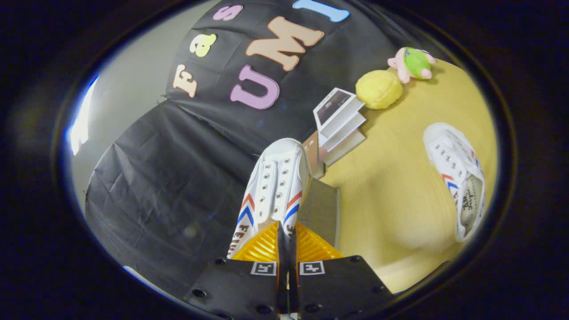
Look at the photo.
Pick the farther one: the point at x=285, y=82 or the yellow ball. My answer is the point at x=285, y=82.
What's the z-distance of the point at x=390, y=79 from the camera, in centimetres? I'd estimate 26.6 centimetres.
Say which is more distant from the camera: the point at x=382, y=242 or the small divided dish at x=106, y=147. I can't see the small divided dish here.
